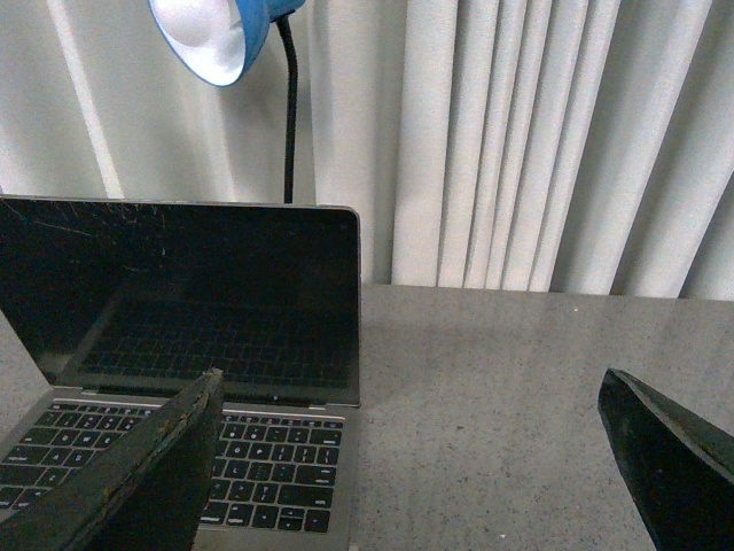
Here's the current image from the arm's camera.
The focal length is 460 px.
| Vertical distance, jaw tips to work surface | 10.2 inches |
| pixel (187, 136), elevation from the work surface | 7.3 inches |
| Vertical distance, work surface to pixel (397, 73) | 10.5 inches |
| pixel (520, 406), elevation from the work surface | 0.0 inches |
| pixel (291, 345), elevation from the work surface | 3.5 inches |
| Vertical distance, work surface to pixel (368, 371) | 0.0 inches |
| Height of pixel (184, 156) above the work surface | 6.2 inches |
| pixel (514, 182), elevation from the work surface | 6.2 inches |
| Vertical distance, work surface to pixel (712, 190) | 6.1 inches |
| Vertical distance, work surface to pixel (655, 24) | 12.6 inches |
